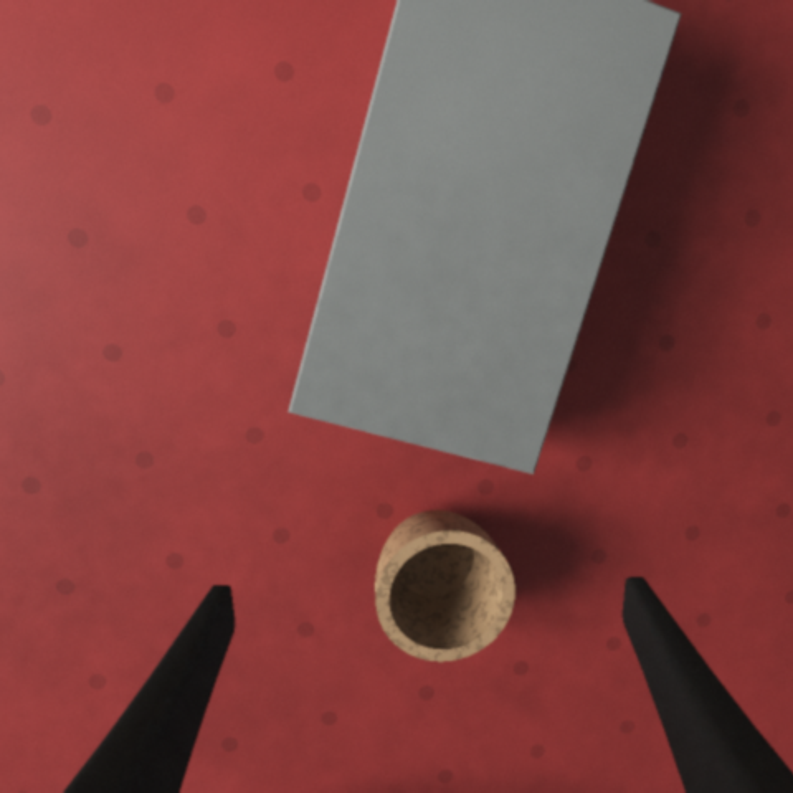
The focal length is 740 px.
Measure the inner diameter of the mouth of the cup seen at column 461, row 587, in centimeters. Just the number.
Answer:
4
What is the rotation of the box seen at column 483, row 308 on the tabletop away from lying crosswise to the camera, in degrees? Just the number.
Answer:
74
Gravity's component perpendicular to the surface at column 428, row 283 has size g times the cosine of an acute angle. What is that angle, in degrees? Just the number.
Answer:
0
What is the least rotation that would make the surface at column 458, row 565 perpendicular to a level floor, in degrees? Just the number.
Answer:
90
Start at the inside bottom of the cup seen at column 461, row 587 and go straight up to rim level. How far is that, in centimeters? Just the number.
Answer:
3
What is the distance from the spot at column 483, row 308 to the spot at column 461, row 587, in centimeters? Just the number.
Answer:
13
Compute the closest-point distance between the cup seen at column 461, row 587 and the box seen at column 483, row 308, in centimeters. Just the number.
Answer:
3
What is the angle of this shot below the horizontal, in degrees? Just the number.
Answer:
78
